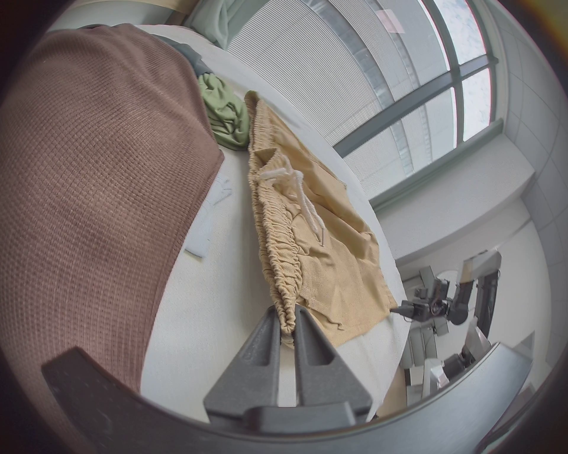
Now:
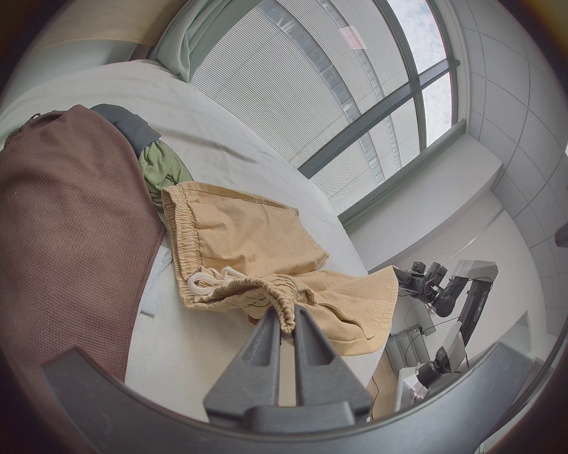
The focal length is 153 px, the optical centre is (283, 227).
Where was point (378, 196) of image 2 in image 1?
[406, 187]
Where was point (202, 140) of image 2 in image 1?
hidden
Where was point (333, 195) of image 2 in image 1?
[360, 182]
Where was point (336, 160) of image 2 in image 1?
[367, 144]
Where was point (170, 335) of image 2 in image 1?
[227, 291]
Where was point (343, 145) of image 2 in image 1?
[376, 130]
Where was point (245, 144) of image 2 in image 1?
[284, 112]
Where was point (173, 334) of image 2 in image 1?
[231, 290]
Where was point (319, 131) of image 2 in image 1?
[353, 113]
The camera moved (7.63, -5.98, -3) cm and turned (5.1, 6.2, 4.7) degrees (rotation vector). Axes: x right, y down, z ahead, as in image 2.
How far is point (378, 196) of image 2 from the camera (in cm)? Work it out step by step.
Match in image 1: (406, 187)
Lens distortion: too large to triangulate
Depth by eye ~ 185.2 cm
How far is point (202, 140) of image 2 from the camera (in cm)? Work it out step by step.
Match in image 1: hidden, so can't triangulate
Depth by eye ~ 37.1 cm
